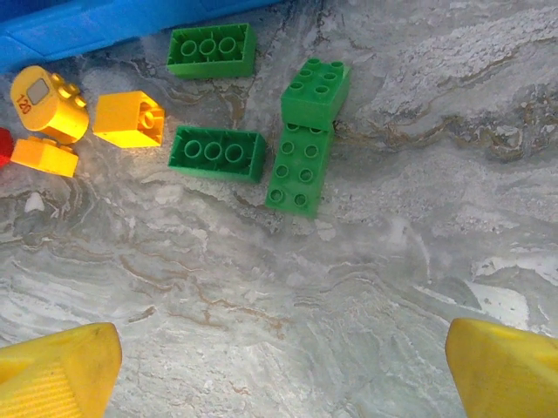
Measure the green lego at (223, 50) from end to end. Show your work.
Actual size ~ 6.8 cm
Edges: (169, 53), (255, 49)
Size in the image = sqrt((255 - 169)**2 + (53 - 49)**2) = 86 px
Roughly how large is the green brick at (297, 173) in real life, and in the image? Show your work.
Actual size ~ 5.7 cm
Edges: (290, 212), (307, 128)
Size in the image = sqrt((307 - 290)**2 + (212 - 128)**2) = 86 px
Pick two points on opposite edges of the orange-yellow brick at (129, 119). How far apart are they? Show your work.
Actual size ~ 4.3 cm
Edges: (129, 92), (129, 147)
Size in the image = 147 - 92 = 55 px
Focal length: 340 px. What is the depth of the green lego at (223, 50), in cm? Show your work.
Distance = focal length * actual size / size in the image = 340 * 6.8 / 86 = 26.9 cm
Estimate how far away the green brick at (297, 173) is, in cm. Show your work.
Distance = focal length * actual size / size in the image = 340 * 5.7 / 86 = 22.5 cm
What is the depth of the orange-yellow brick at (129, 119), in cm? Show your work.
Distance = focal length * actual size / size in the image = 340 * 4.3 / 55 = 26.6 cm
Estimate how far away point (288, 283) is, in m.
0.228
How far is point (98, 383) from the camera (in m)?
0.084
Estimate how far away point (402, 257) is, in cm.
21.3
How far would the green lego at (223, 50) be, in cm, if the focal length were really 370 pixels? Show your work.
Distance = focal length * actual size / size in the image = 370 * 6.8 / 86 = 29.3 cm
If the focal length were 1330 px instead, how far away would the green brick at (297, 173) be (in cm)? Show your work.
Distance = focal length * actual size / size in the image = 1330 * 5.7 / 86 = 88.2 cm
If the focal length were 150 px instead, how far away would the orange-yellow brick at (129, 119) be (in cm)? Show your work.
Distance = focal length * actual size / size in the image = 150 * 4.3 / 55 = 11.7 cm
